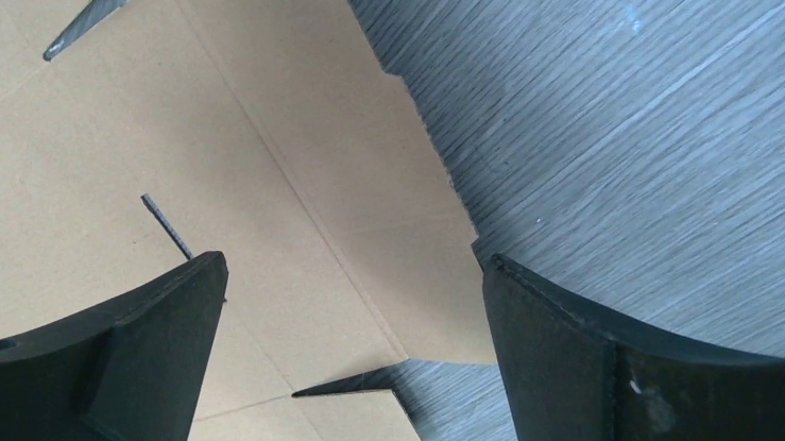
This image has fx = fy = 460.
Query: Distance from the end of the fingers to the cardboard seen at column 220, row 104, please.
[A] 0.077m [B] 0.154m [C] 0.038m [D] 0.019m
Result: [A] 0.077m
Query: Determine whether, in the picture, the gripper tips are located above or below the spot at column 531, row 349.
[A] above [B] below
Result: [A] above
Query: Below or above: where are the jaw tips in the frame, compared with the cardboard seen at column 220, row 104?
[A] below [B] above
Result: [A] below
